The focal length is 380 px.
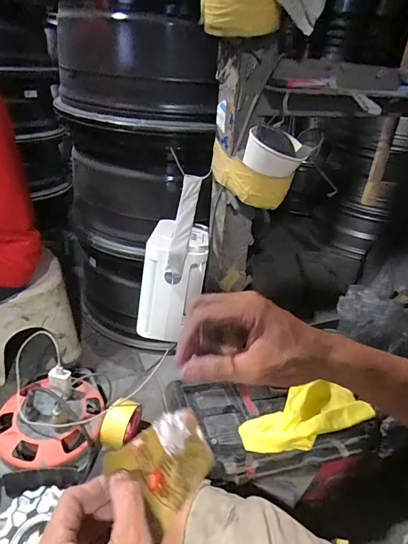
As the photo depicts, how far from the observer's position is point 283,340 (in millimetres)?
327

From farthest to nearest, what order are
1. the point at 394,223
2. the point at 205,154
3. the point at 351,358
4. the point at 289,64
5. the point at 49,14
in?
the point at 394,223 → the point at 49,14 → the point at 205,154 → the point at 289,64 → the point at 351,358

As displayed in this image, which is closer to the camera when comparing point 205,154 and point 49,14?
point 205,154

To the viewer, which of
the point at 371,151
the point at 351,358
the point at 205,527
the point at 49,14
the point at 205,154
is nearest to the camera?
the point at 351,358

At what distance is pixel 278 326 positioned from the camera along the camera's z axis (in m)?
0.33

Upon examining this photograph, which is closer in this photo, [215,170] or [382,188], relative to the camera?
[215,170]

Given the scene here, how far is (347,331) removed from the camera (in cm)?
85.6

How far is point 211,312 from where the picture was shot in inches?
12.88

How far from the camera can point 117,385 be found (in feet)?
3.12

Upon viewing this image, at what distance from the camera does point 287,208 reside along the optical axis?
152.3 cm

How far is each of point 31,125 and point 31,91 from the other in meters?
0.12

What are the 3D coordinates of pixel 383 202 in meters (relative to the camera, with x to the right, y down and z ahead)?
(0.563, -0.218, 1.184)

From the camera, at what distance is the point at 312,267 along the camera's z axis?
1345 mm

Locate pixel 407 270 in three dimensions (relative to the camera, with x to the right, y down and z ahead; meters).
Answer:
(0.593, -0.004, 1.108)

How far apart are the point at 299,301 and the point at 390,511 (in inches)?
29.15

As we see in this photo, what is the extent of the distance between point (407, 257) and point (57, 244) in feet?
3.77

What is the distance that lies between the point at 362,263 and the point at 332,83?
0.88 m

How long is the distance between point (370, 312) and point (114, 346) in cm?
64.8

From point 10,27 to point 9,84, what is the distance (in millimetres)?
169

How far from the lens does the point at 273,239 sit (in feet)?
4.62

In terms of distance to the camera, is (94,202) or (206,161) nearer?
(206,161)

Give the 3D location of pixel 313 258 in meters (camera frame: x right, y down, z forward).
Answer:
(0.392, -0.050, 1.352)

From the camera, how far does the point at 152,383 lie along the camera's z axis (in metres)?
1.01
